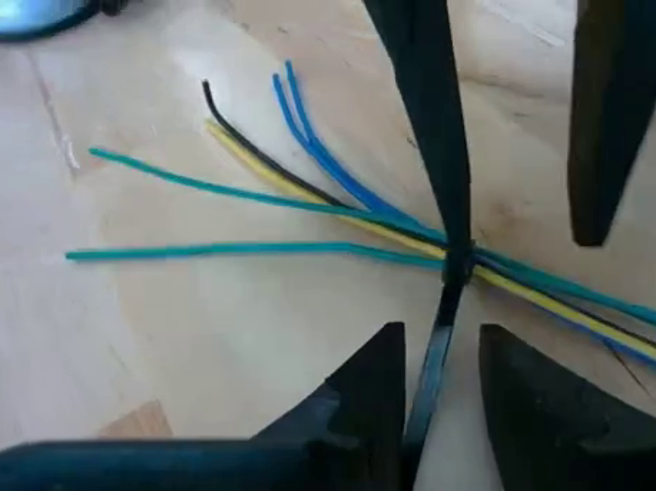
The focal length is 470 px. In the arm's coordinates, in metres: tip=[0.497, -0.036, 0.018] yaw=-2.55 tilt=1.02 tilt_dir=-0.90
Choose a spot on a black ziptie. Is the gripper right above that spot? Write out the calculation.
Black ziptie: at (436, 351)
Where the gripper would land: (444, 363)
Error right in the picture ≈ -0.002 m
Error up in the picture ≈ 0.004 m
Picture right, in the arm's axes = (cos(yaw), sin(yaw)) = (cos(-2.55), sin(-2.55)) = (-0.830, -0.558)
Picture up, in the arm's axes = (-sin(yaw), cos(yaw)) = (0.558, -0.830)
Move = error right × picture right + error up × picture up = -0.002 × (-0.830, -0.558) + 0.004 × (0.558, -0.830) = (0.004, -0.002) m
Goal = tip + move = (0.497, -0.036) + (0.004, -0.002) = (0.501, -0.038) m
Length of the move = √(0.004² + (-0.002)²) = 0.004 m
Lined up (within 0.02 m)? 0.004 < 0.02, so yes
